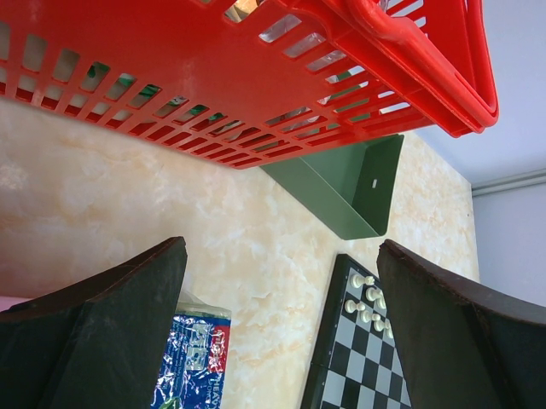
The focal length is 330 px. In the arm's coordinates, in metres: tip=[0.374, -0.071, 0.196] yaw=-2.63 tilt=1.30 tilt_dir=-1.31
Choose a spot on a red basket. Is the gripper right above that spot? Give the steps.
Red basket: at (240, 102)
Going straight down, the gripper lands at: (136, 280)
Gap right in the picture ≈ 0.002 m
Gap up in the picture ≈ 0.101 m
Picture right, in the arm's axes = (cos(yaw), sin(yaw)) = (cos(-2.63), sin(-2.63)) = (-0.872, -0.490)
Picture up, in the arm's axes = (-sin(yaw), cos(yaw)) = (0.490, -0.872)
Move = gap right × picture right + gap up × picture up = 0.002 × (-0.872, -0.490) + 0.101 × (0.490, -0.872) = (0.048, -0.089) m
Target = tip + move = (0.374, -0.071) + (0.048, -0.089) = (0.422, -0.160) m
Length of the move = √(0.048² + (-0.089)²) = 0.101 m
Lined up (within 0.02 m)? 0.101 ≥ 0.02, so no
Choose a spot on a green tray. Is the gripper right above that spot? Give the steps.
Green tray: at (344, 183)
Going straight down, the gripper lands at: (136, 280)
Gap right in the picture ≈ 0.277 m
Gap up in the picture ≈ 0.163 m
Picture right, in the arm's axes = (cos(yaw), sin(yaw)) = (cos(-2.63), sin(-2.63)) = (-0.872, -0.490)
Picture up, in the arm's axes = (-sin(yaw), cos(yaw)) = (0.490, -0.872)
Move = gap right × picture right + gap up × picture up = 0.277 × (-0.872, -0.490) + 0.163 × (0.490, -0.872) = (-0.162, -0.278) m
Target = tip + move = (0.374, -0.071) + (-0.162, -0.278) = (0.212, -0.349) m
Length of the move = √((-0.162)² + (-0.278)²) = 0.322 m
Lined up (within 0.02 m)? 0.322 ≥ 0.02, so no
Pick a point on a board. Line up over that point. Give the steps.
Board: at (355, 368)
Going straight down, the gripper lands at: (136, 280)
Gap right in the picture ≈ 0.274 m
Gap up in the picture ≈ -0.086 m
Picture right, in the arm's axes = (cos(yaw), sin(yaw)) = (cos(-2.63), sin(-2.63)) = (-0.872, -0.490)
Picture up, in the arm's axes = (-sin(yaw), cos(yaw)) = (0.490, -0.872)
Move = gap right × picture right + gap up × picture up = 0.274 × (-0.872, -0.490) + (-0.086) × (0.490, -0.872) = (-0.281, -0.059) m
Target = tip + move = (0.374, -0.071) + (-0.281, -0.059) = (0.093, -0.130) m
Length of the move = √((-0.281)² + (-0.059)²) = 0.287 m
Lined up to begin with (within 0.02 m)? 0.287 ≥ 0.02, so no
